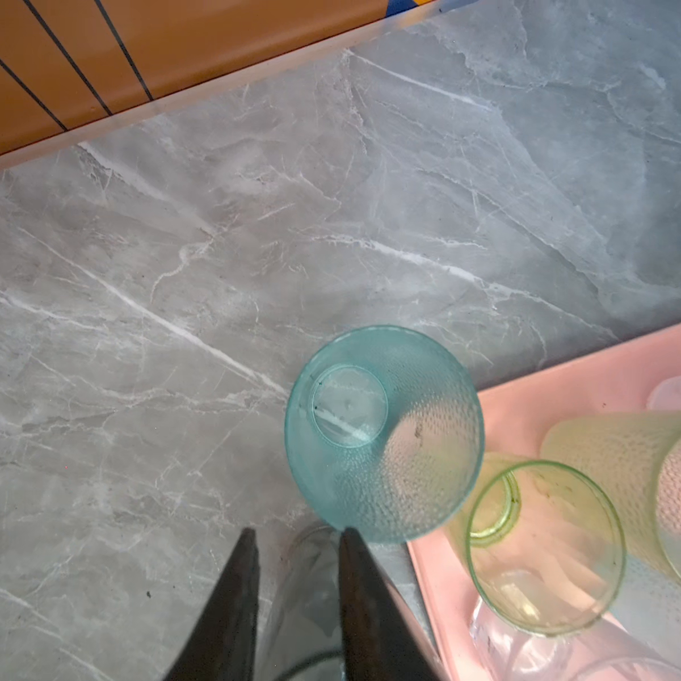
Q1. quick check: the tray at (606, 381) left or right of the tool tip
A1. Right.

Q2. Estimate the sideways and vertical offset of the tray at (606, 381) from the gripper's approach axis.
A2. Right by 208 mm, down by 56 mm.

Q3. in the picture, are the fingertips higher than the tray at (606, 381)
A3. No.

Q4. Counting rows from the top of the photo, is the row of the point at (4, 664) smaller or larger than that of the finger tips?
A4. Larger.

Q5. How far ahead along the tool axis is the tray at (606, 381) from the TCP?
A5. 156 mm.

